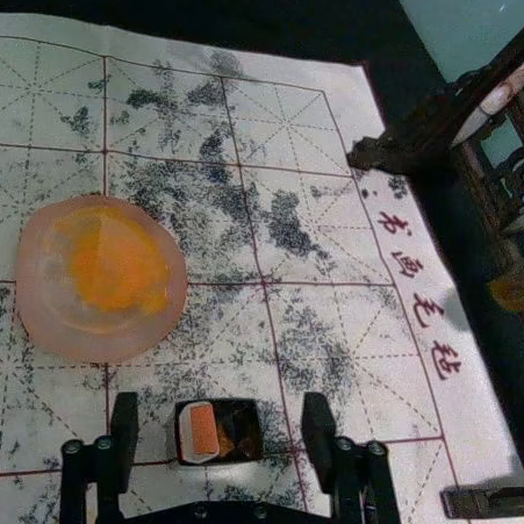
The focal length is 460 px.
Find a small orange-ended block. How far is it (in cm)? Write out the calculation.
Pixel: (206, 444)
Opposite edges: (202, 406), (206, 454)
Size in pixels = √((206 − 202)² + (454 − 406)²) = 48 px
Physical size ≈ 1.9 cm
Distance from the camera = focal length × physical size / size in pixels = 460 × 1.9 / 48 = 18.2 cm
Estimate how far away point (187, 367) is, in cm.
25.4
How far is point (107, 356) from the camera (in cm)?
23.7
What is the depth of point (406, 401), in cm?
27.5
